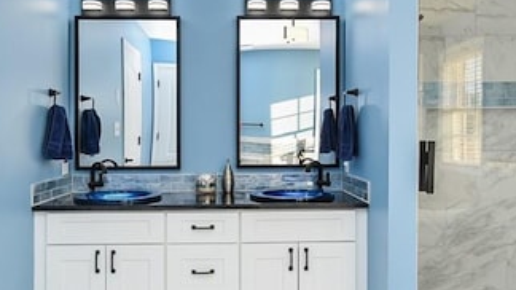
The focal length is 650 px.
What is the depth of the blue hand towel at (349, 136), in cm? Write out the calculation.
Opposite edges: (348, 103), (348, 161)
True span ≈ 32.6 cm
Span in the image = 161 - 103 = 58 px
Depth = focal length × true span / span in the image = 650 × 32.6 / 58 = 365.3 cm
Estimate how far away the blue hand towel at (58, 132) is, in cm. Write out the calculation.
Opposite edges: (56, 103), (56, 160)
True span ≈ 30.7 cm
Span in the image = 160 - 103 = 57 px
Depth = focal length × true span / span in the image = 650 × 30.7 / 57 = 350.1 cm
